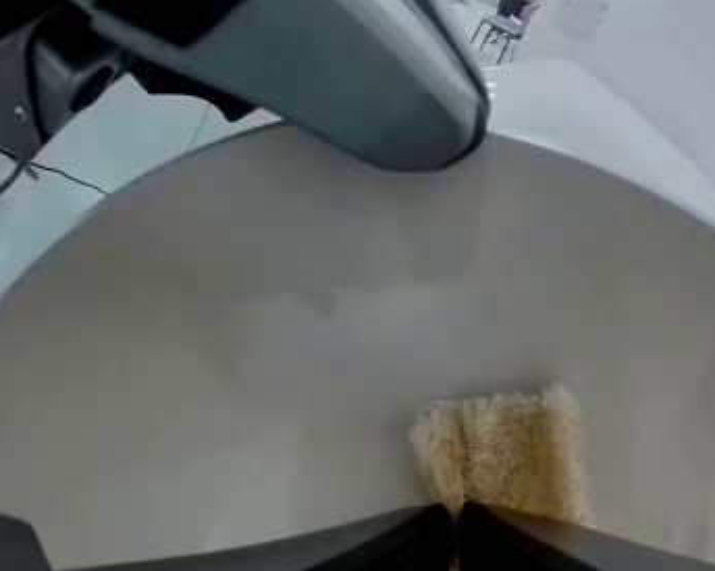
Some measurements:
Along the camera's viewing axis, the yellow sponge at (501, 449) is 9.2 centimetres out.
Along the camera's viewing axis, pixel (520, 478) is 8.7 centimetres out.
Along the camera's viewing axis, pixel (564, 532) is 5.4 centimetres out.
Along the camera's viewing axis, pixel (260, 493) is 8.9 centimetres out.
